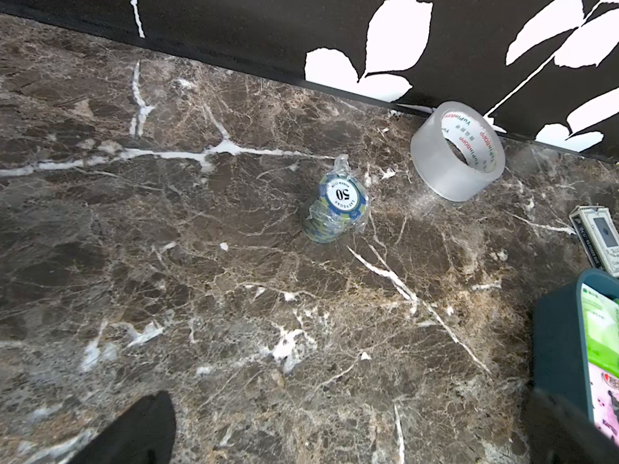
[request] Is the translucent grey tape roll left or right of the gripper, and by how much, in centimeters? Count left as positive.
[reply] -11.8
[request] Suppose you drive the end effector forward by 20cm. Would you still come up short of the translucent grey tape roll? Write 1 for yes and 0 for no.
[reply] 1
